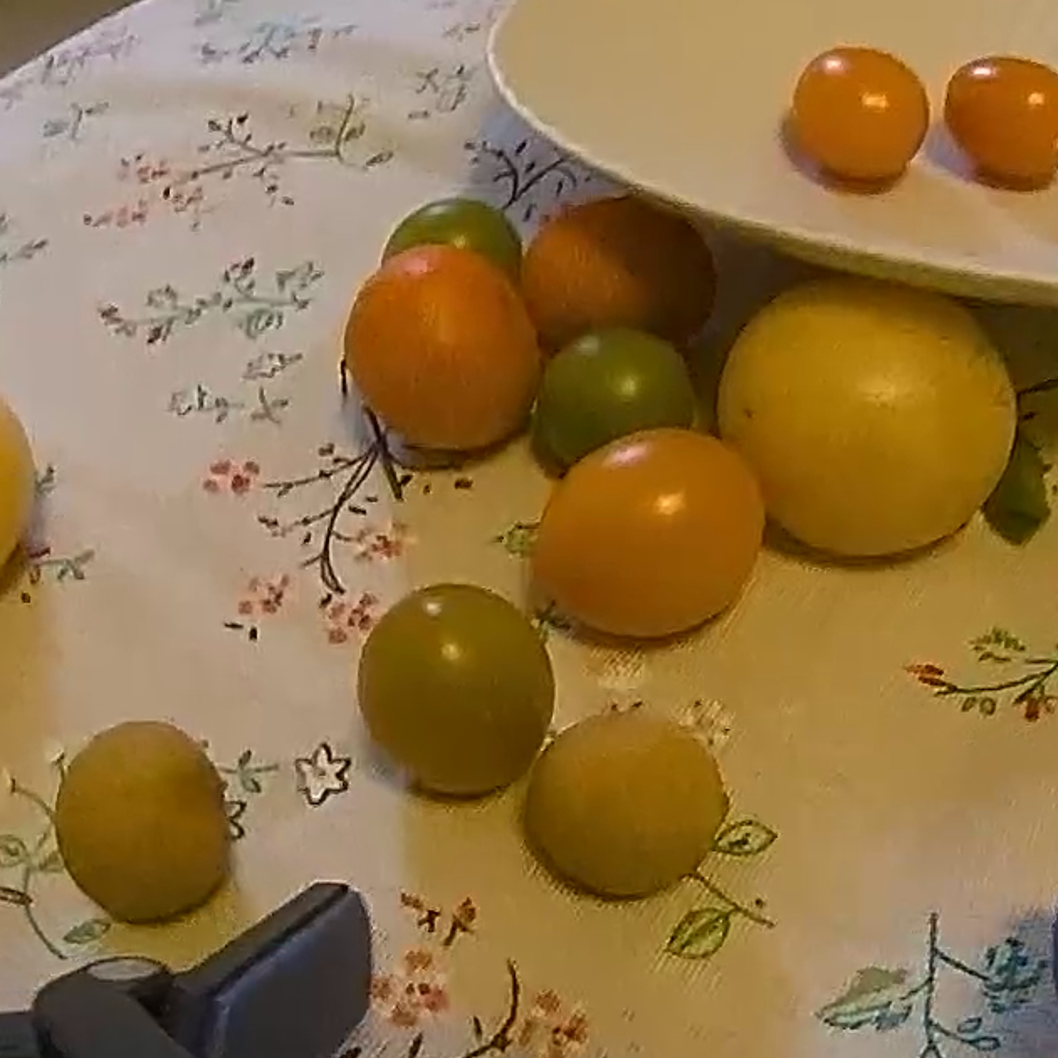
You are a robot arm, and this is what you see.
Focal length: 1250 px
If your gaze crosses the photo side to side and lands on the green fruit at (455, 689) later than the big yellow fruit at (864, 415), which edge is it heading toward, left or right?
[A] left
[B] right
[A] left
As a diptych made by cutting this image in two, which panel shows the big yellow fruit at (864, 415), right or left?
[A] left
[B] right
[B] right
